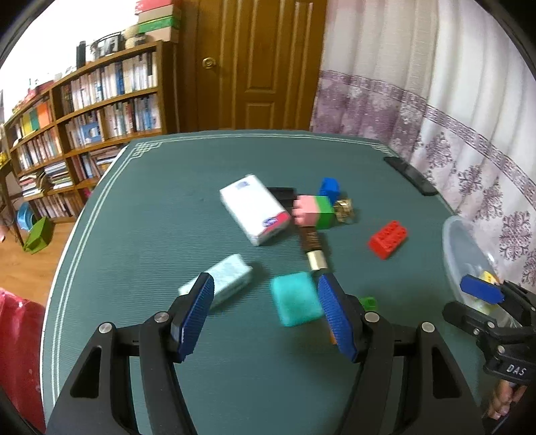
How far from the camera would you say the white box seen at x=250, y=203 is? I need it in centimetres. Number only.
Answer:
23.7
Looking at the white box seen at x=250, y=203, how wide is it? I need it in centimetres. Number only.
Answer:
5.2
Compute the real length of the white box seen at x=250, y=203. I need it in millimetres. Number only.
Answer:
79
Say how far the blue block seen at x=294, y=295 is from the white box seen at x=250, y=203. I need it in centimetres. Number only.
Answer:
11.4
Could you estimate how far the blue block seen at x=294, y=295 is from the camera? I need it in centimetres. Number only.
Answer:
18.1
